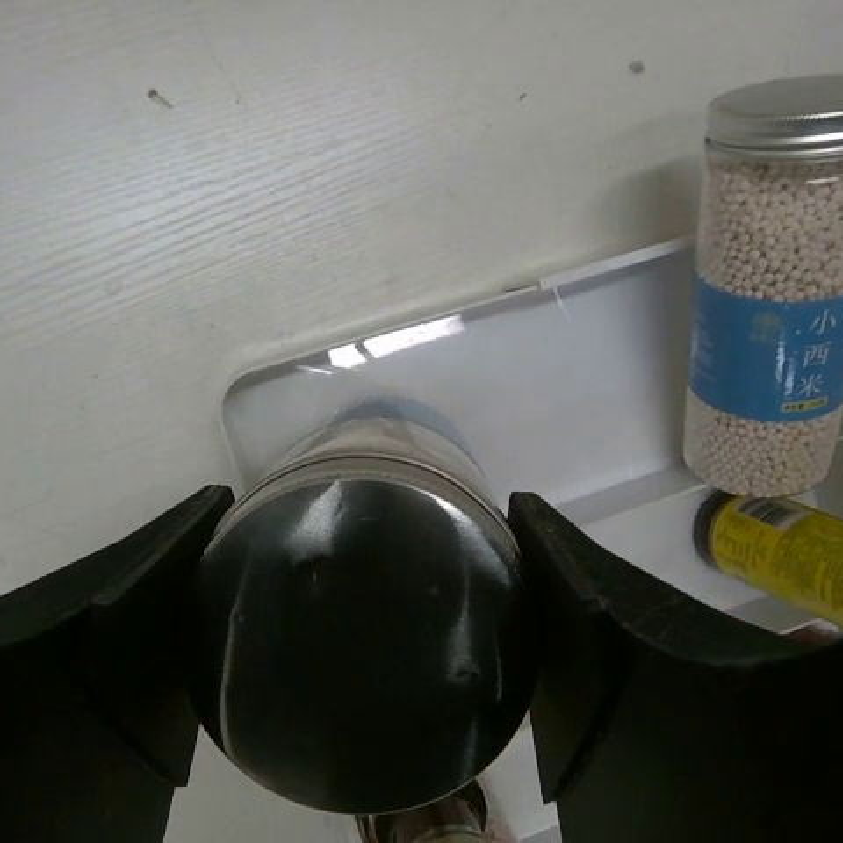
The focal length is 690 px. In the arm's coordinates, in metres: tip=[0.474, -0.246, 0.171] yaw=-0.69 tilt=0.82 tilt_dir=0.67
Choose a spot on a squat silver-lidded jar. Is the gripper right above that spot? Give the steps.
Squat silver-lidded jar: pixel (803, 150)
Spot straight below the gripper: (369, 505)
Error right in the picture ≈ 0.140 m
Error up in the picture ≈ 0.095 m
Picture right, in the arm's axes = (cos(yaw), sin(yaw)) = (cos(-0.69), sin(-0.69)) = (0.771, -0.637)
Picture up, in the arm's axes = (-sin(yaw), cos(yaw)) = (0.637, 0.771)
Move = error right × picture right + error up × picture up = 0.140 × (0.771, -0.637) + 0.095 × (0.637, 0.771) = (0.168, -0.016) m
New position = tip + move = (0.474, -0.246) + (0.168, -0.016) = (0.642, -0.262) m
Length of the move = √(0.168² + (-0.016)²) = 0.169 m
Lined up (within 0.02 m)? 0.169 ≥ 0.02, so no
